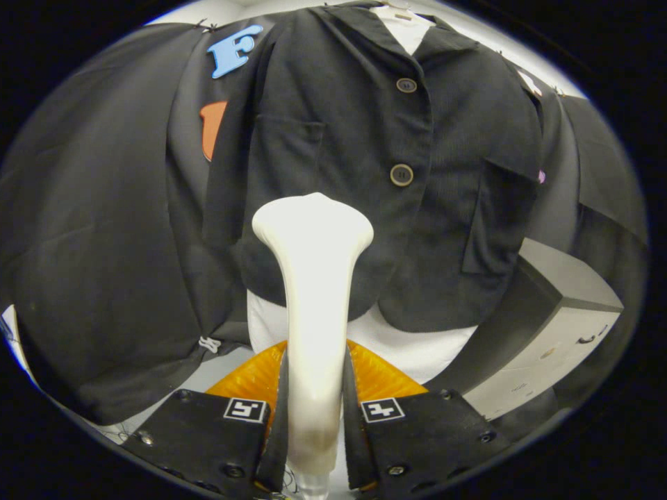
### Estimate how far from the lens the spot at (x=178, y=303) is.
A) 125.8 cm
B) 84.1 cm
B)

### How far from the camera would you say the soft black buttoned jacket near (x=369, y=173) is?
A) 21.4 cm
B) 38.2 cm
A)

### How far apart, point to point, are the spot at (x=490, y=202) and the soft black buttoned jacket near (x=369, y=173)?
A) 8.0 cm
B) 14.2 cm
B)

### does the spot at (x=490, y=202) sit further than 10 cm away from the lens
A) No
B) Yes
B)

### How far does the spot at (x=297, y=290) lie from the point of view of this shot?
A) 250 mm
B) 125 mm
B)

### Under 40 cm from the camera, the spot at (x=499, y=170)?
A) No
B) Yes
B)

